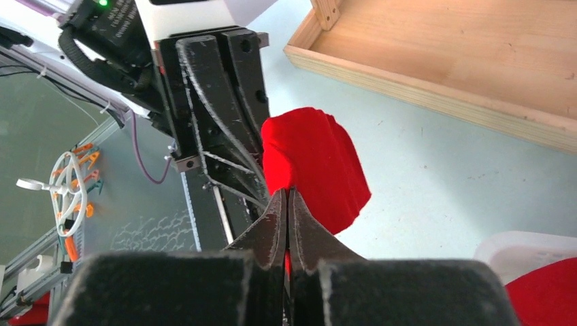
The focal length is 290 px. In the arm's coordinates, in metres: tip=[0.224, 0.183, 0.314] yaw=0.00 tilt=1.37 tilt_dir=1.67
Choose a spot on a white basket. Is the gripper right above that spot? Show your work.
White basket: pixel (516, 251)
Going straight down, the gripper lands at: (389, 263)
Error right in the picture ≈ 0.126 m
Error up in the picture ≈ -0.008 m (measured parallel to the ground, though from here the point appears above the landing spot)
Picture right, in the arm's axes = (cos(yaw), sin(yaw)) = (cos(0.00), sin(0.00)) = (1.000, 0.000)
Picture up, in the arm's axes = (-sin(yaw), cos(yaw)) = (0.000, 1.000)
Move = error right × picture right + error up × picture up = 0.126 × (1.000, 0.000) + (-0.008) × (0.000, 1.000) = (0.126, -0.008) m
Goal = tip + move = (0.224, 0.183) + (0.126, -0.008) = (0.350, 0.175) m
Length of the move = √(0.126² + (-0.008)²) = 0.126 m
Lined up (within 0.02 m)? 0.126 ≥ 0.02, so no
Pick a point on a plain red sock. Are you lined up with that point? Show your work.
Plain red sock: pixel (311, 163)
Going straight down, the gripper lands at: (389, 263)
Error right in the picture ≈ 0.010 m (measured parallel to the ground, though from here the point appears left of the landing spot)
Error up in the picture ≈ 0.019 m
Picture right, in the arm's axes = (cos(yaw), sin(yaw)) = (cos(0.00), sin(0.00)) = (1.000, 0.000)
Picture up, in the arm's axes = (-sin(yaw), cos(yaw)) = (0.000, 1.000)
Move = error right × picture right + error up × picture up = 0.010 × (1.000, 0.000) + 0.019 × (0.000, 1.000) = (0.010, 0.019) m
Goal = tip + move = (0.224, 0.183) + (0.010, 0.019) = (0.234, 0.202) m
Length of the move = √(0.010² + 0.019²) = 0.021 m
Lined up (within 0.02 m)? 0.021 ≥ 0.02, so no
